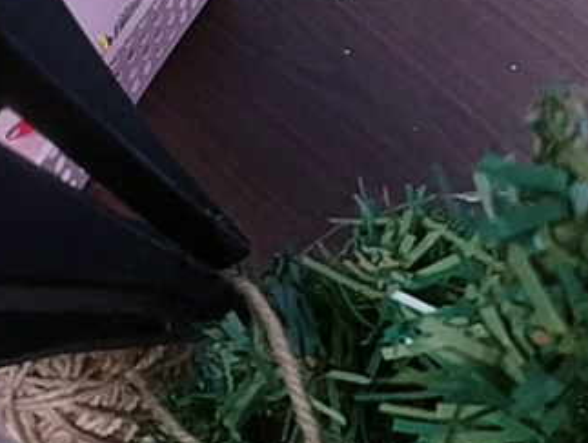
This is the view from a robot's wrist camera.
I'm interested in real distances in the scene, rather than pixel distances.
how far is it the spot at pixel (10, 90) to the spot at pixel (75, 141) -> 1.4 cm
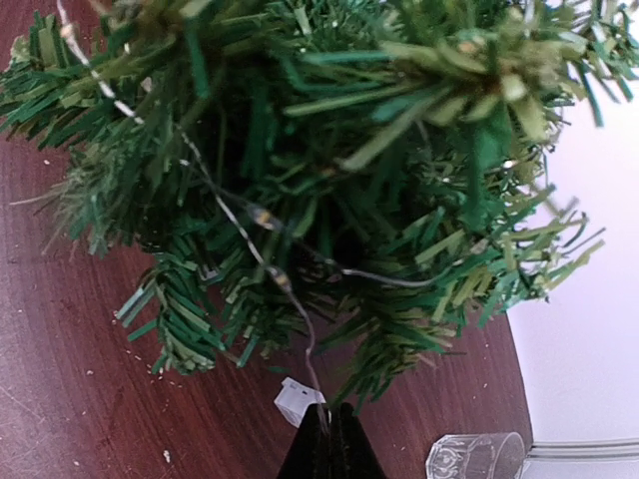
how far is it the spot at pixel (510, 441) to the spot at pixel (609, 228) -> 34.1 cm
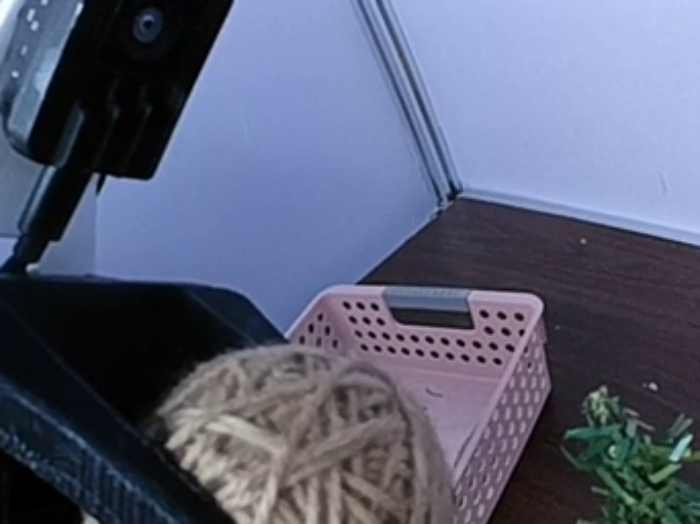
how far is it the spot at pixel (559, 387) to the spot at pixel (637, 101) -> 27.9 cm
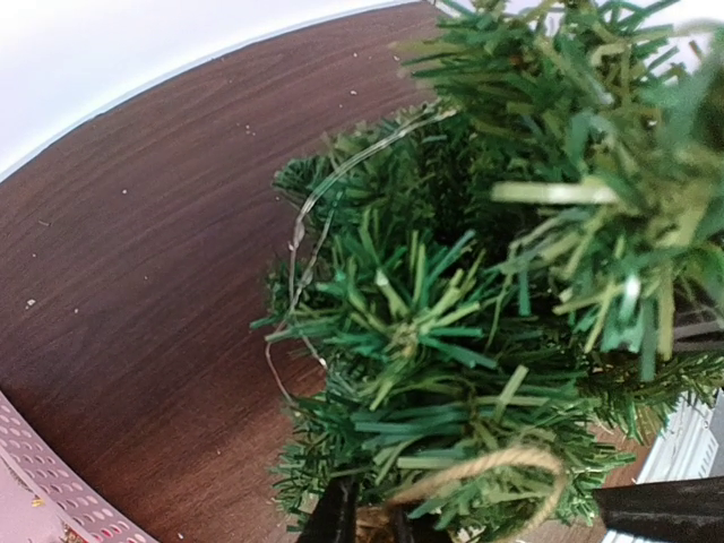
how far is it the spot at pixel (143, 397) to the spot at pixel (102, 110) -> 34.0 cm
